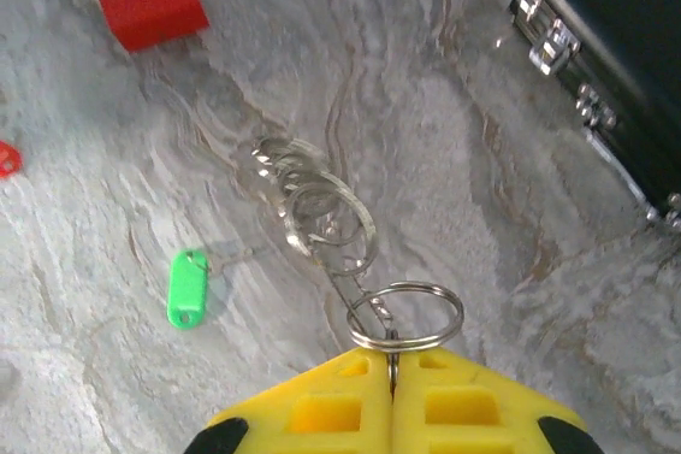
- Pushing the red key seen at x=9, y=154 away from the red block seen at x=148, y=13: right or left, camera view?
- left
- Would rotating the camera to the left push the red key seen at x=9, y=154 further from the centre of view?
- no
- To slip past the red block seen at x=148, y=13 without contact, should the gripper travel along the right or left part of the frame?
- right
